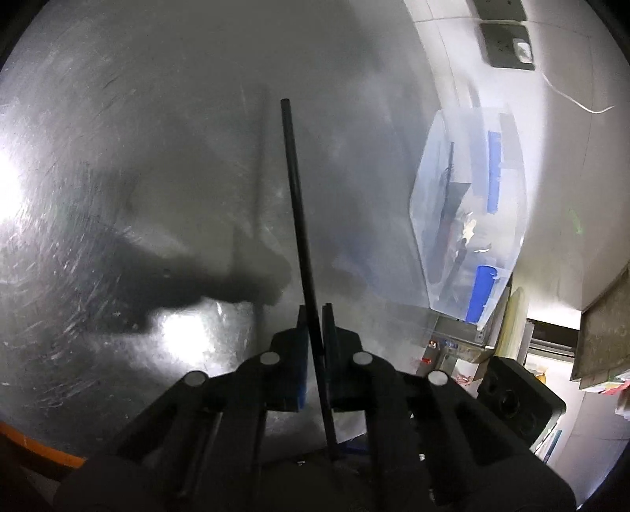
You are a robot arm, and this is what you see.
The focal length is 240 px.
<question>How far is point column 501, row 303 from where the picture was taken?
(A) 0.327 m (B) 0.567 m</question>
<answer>B</answer>
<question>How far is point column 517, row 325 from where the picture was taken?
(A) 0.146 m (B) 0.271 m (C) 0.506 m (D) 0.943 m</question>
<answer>C</answer>
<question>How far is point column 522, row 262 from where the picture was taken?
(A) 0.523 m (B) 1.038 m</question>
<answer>A</answer>
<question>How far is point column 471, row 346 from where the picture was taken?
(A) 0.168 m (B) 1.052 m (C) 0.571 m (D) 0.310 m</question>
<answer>C</answer>
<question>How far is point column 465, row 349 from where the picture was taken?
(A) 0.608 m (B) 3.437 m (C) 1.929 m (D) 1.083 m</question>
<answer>A</answer>
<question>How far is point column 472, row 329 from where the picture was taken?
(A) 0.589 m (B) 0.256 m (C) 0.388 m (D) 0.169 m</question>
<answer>A</answer>
